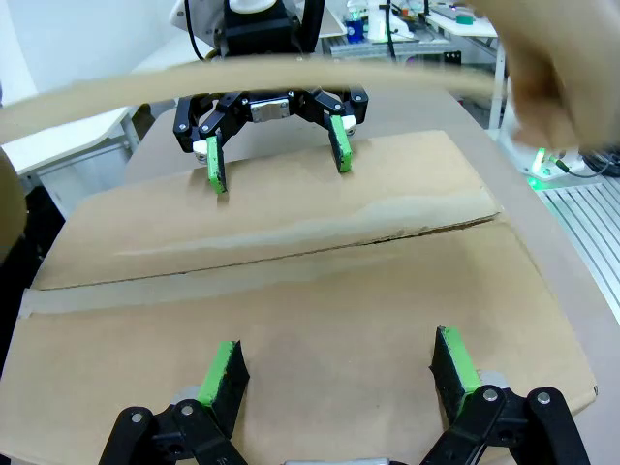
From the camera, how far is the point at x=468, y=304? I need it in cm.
16.2 cm.

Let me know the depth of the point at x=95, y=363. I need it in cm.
The point at x=95, y=363 sits about 15.7 cm away.

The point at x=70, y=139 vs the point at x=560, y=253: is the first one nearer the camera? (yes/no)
no

